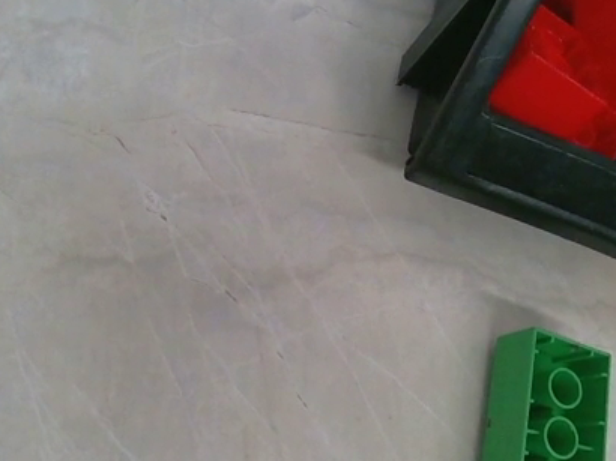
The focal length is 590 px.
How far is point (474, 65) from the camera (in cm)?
16.4
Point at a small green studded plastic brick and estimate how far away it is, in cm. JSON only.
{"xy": [543, 454], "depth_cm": 18.3}
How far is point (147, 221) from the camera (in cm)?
18.3
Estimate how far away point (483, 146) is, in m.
0.177
